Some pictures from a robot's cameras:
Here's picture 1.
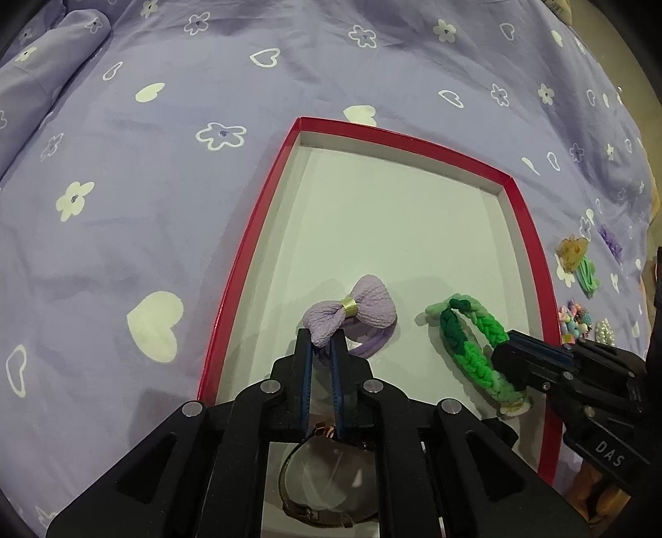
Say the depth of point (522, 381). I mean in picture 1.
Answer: Roughly 9.5 centimetres.
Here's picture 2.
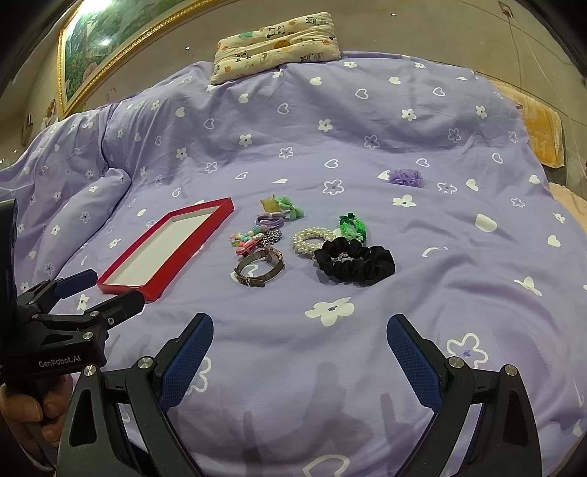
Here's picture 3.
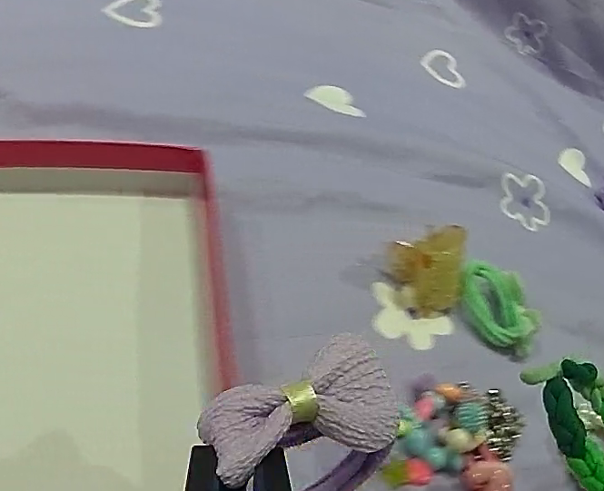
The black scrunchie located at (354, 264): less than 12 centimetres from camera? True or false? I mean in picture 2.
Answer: False
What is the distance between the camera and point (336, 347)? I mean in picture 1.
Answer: I'd estimate 9.9 centimetres.
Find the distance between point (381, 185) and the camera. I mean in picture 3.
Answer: 31.8 centimetres, roughly.
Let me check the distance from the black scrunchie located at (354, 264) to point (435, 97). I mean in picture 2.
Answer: Estimated: 60.7 centimetres.
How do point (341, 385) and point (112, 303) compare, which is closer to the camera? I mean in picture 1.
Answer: Point (341, 385) is closest.
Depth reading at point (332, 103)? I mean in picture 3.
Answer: 35.1 centimetres from the camera.
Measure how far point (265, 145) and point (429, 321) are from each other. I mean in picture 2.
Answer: It comes to 63.2 centimetres.
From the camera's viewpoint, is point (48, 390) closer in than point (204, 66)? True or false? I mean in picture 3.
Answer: True
